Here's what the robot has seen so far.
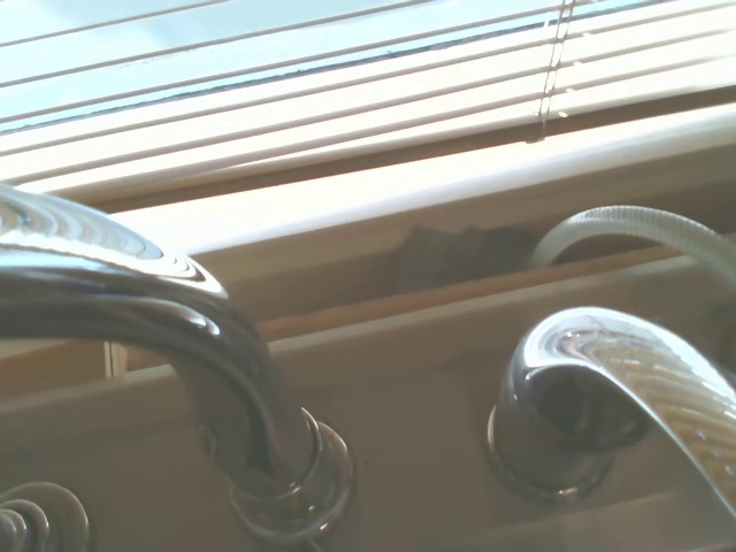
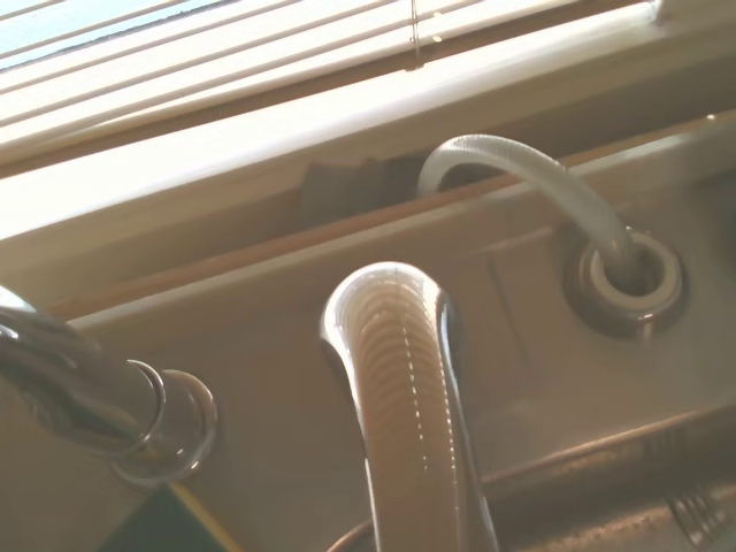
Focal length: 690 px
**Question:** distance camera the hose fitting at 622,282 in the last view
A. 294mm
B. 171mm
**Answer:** A. 294mm

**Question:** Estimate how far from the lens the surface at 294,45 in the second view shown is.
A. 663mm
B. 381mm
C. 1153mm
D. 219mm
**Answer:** B. 381mm

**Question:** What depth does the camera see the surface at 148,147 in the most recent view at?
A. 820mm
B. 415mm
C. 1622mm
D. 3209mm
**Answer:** B. 415mm

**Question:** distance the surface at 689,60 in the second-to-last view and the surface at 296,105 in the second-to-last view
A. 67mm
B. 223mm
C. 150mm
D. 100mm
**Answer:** B. 223mm

